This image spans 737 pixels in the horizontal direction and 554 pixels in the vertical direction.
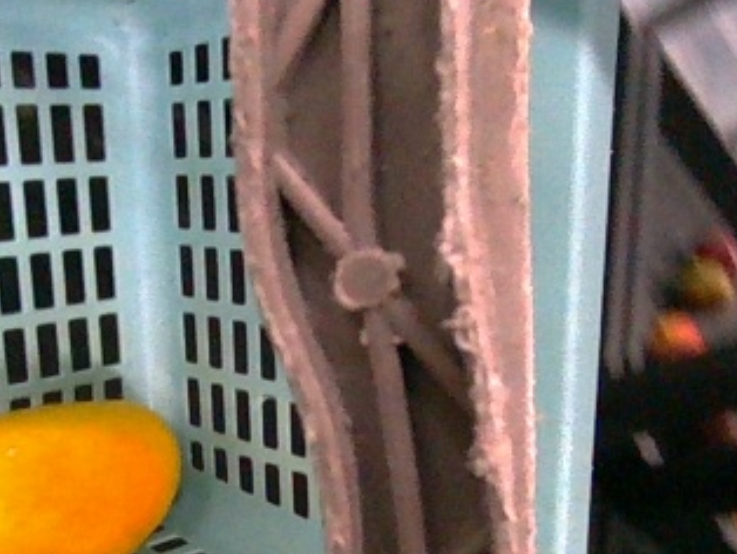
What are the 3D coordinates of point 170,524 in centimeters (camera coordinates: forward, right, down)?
(35.8, -7.8, 9.8)

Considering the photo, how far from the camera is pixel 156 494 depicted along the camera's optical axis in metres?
0.326

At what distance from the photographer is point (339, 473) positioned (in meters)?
0.066

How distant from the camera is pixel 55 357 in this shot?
0.342 m

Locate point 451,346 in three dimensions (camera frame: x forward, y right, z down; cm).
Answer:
(6.5, 0.6, 0.5)

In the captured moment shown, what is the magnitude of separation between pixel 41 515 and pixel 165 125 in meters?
0.146

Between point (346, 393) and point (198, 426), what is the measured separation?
0.293 m

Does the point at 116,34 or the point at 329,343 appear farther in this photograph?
the point at 116,34

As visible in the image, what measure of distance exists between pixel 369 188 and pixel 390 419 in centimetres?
1.6

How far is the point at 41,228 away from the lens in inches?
13.13

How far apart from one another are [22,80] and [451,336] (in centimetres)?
29.2

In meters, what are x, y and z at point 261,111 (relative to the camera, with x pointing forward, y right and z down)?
(0.068, -0.008, -0.012)

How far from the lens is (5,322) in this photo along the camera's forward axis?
1.080 feet

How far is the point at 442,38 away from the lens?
0.214 ft

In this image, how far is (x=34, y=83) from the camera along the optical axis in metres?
0.323

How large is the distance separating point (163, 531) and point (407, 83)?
0.323m

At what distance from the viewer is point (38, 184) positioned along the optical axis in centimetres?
33.1

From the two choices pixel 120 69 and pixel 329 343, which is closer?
pixel 329 343

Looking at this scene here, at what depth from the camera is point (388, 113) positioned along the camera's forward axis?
6.7 cm

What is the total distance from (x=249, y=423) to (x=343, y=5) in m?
0.273
